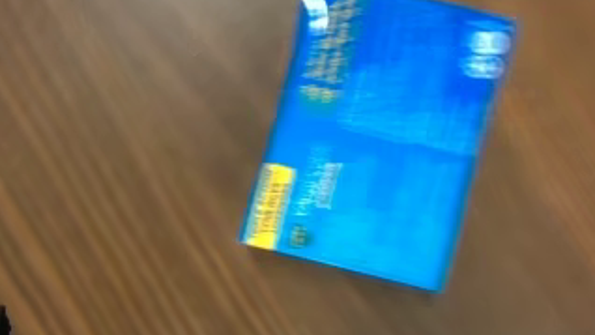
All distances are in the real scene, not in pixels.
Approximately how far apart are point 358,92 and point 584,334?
0.154 meters

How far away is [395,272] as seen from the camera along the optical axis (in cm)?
24.0

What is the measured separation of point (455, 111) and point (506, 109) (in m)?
0.043

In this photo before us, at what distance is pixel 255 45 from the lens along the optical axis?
0.856ft

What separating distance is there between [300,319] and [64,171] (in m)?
0.123

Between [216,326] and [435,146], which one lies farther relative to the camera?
[216,326]

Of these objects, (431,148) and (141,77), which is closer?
(431,148)

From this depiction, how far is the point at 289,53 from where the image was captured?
26.1cm

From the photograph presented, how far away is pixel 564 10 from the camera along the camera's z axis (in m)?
0.257

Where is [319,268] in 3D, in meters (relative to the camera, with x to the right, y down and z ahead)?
(0.010, 0.044, 0.273)

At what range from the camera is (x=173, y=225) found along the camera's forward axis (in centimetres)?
27.1

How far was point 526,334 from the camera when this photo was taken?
10.83 inches

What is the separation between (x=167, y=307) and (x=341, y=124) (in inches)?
4.60

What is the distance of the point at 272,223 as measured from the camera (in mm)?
236

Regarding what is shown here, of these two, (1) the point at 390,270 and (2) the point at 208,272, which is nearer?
(1) the point at 390,270

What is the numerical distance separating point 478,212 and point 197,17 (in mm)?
149

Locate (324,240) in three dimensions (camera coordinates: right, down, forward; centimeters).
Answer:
(1.1, 2.8, 23.8)

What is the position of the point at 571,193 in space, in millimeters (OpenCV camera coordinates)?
(121, 11, 267)

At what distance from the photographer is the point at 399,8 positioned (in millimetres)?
228

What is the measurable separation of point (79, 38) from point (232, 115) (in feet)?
0.244

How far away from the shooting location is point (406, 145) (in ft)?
0.766
